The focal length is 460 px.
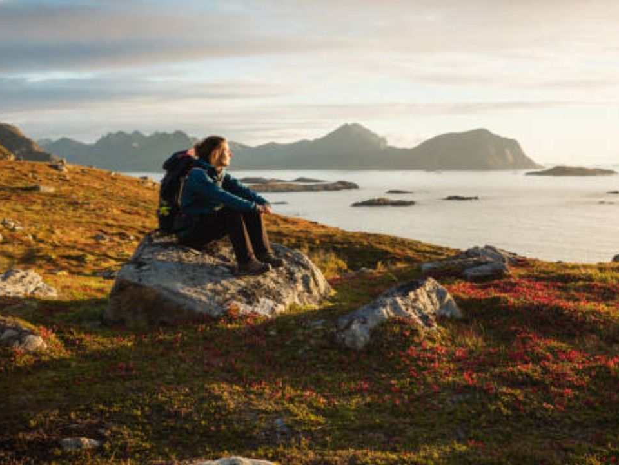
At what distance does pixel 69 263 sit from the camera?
3124cm

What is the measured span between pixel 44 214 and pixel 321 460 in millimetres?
59076

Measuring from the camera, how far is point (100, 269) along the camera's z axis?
30221 millimetres

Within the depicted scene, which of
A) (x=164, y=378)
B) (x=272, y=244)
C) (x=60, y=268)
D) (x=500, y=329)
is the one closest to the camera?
(x=164, y=378)

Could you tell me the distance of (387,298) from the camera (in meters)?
14.0

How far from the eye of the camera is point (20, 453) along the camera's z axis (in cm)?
722

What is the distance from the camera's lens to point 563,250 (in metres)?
78.0

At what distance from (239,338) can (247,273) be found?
7.90 feet

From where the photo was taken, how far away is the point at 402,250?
57.7m

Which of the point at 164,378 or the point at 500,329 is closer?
the point at 164,378

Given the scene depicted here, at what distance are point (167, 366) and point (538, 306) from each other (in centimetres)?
1222

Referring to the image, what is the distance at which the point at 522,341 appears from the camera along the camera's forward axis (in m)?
13.1

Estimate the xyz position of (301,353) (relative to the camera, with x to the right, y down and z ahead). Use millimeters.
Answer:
(-214, 3133, 11842)

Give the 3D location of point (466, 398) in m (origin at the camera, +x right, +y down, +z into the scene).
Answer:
(3.29, 3.47, 9.69)

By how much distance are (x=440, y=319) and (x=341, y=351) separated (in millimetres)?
4323

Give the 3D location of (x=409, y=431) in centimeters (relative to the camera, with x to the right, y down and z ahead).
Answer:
(185, 367, 851)

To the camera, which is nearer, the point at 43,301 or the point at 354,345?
the point at 354,345

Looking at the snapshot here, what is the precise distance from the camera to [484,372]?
10975 mm

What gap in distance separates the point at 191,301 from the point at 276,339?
2.76m

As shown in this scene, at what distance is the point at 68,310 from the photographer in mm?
13810

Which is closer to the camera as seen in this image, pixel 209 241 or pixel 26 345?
pixel 26 345

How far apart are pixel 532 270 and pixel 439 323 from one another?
37.6 ft

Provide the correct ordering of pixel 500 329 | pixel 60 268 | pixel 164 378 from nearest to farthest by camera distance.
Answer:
pixel 164 378, pixel 500 329, pixel 60 268
